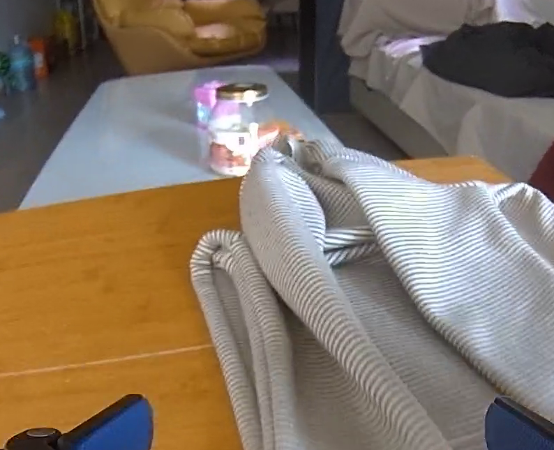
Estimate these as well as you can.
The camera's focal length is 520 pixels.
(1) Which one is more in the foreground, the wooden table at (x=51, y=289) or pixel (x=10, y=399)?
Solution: Pixel (x=10, y=399).
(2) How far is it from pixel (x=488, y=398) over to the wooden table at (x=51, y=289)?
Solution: 0.324 m.
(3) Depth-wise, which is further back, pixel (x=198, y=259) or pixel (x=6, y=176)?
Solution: Pixel (x=6, y=176).
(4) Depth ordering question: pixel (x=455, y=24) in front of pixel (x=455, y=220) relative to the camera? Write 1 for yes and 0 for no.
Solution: 0
